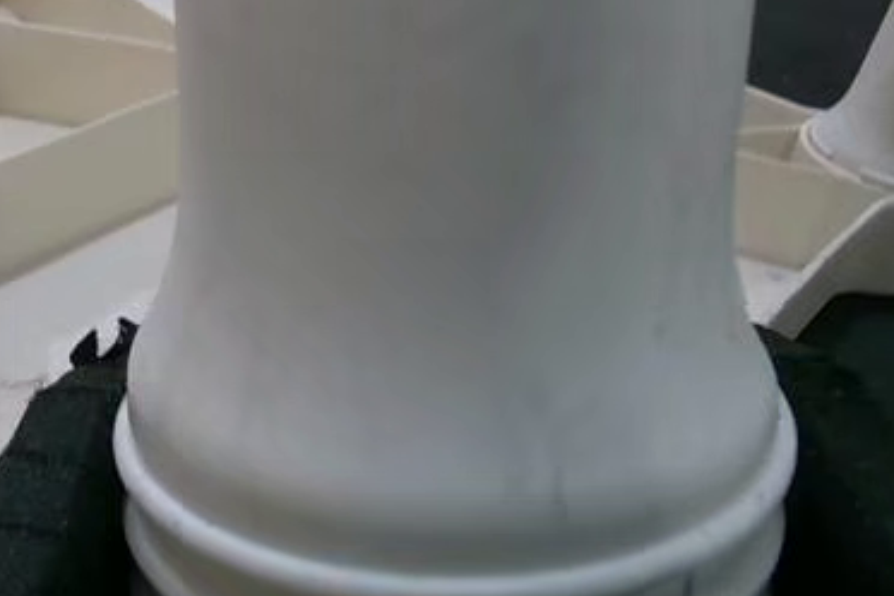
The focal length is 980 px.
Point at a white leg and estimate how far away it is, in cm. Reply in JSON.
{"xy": [457, 445], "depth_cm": 5.7}
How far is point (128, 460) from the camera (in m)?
0.067
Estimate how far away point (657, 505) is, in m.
0.058
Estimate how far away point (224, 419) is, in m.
0.061
